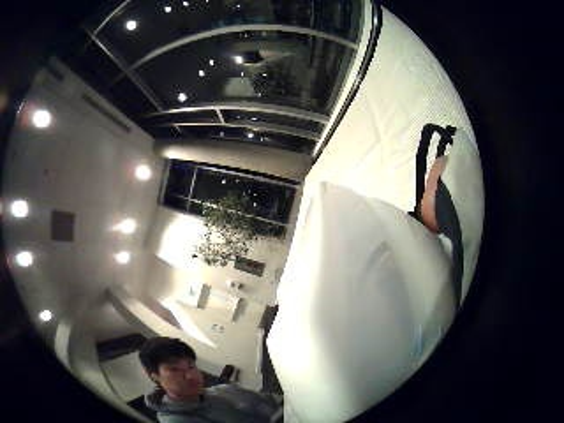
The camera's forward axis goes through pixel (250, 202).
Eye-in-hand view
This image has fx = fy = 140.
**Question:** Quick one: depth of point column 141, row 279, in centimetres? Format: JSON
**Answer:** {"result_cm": 316}

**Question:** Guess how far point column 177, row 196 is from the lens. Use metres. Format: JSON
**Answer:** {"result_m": 3.68}

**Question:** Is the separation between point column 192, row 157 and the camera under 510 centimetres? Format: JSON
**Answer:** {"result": true}

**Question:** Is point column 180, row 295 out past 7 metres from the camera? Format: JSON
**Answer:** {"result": false}

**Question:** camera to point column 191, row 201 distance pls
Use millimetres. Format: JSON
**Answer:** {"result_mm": 3644}

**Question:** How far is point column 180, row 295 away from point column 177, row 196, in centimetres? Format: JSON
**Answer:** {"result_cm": 285}

